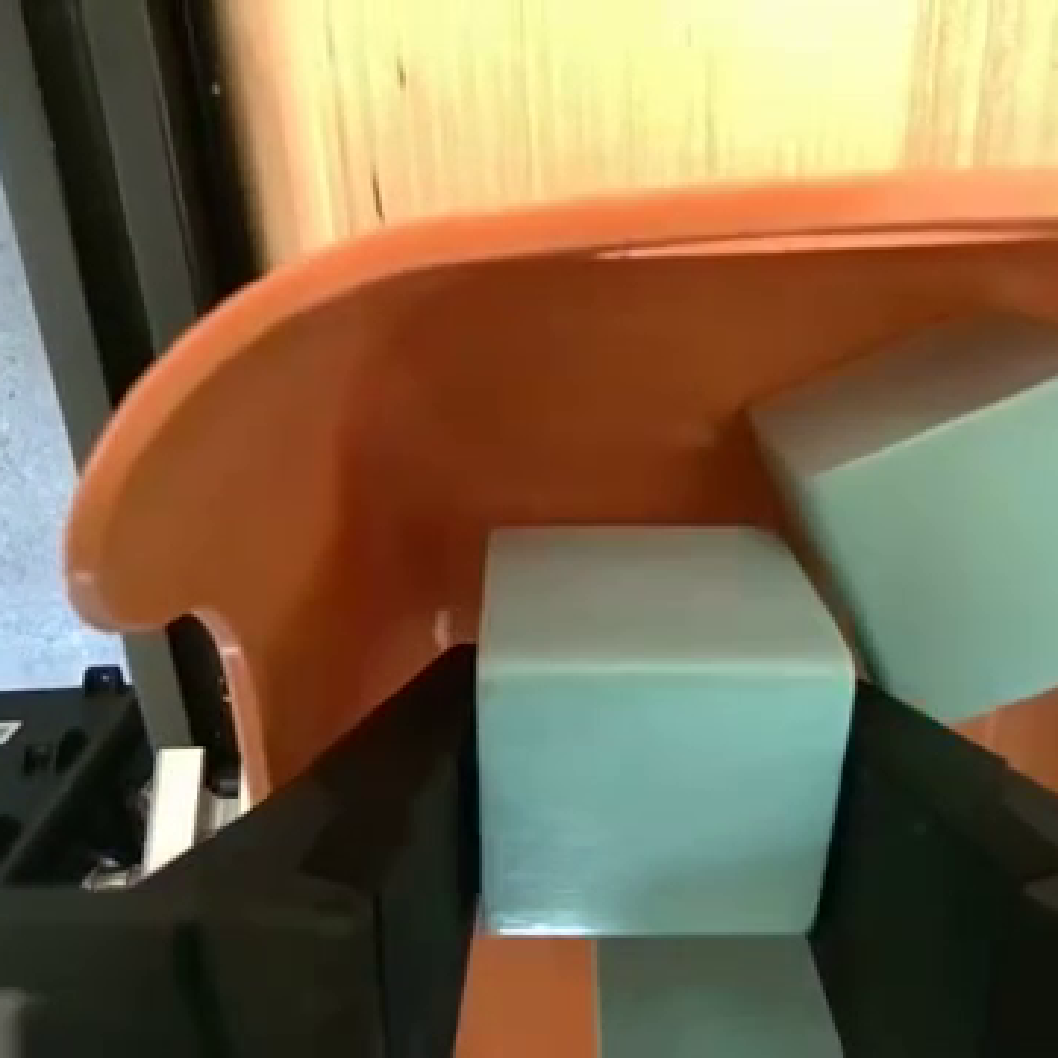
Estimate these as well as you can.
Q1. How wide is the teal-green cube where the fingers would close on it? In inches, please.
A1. 1.2 inches

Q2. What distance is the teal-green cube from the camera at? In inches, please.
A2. 3.1 inches

